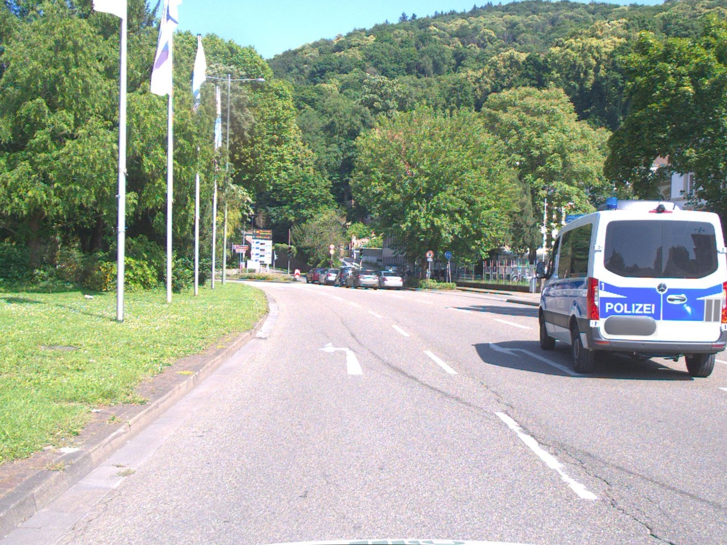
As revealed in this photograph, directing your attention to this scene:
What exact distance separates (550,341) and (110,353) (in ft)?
25.8

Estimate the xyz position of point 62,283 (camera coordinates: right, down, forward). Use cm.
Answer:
(-1141, 40, 2786)

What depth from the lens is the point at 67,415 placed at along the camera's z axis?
6508 millimetres

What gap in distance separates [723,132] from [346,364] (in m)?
15.5

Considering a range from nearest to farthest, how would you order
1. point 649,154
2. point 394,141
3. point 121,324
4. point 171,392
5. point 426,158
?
point 171,392 → point 121,324 → point 649,154 → point 426,158 → point 394,141

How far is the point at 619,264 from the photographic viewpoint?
409 inches

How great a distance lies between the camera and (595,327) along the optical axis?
33.5ft

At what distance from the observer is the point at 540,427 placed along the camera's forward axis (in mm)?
7086

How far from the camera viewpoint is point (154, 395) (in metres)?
7.91

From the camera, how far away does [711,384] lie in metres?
9.86

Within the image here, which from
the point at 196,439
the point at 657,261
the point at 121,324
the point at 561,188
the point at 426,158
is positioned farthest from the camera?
the point at 561,188

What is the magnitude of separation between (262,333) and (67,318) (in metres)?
4.33

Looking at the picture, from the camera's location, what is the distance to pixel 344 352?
13.2 metres

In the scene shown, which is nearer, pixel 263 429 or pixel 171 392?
pixel 263 429

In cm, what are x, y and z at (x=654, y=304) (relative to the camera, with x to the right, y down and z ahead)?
(396, 42, 994)

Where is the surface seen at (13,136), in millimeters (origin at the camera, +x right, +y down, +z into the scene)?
(-11881, -4392, 24958)

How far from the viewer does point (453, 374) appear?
10514 millimetres

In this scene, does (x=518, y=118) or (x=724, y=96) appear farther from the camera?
(x=518, y=118)

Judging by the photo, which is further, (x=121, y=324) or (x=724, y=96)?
(x=724, y=96)

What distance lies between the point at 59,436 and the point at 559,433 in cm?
436

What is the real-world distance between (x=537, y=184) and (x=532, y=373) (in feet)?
210

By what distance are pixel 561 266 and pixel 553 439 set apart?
21.6ft

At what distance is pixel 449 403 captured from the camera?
840cm
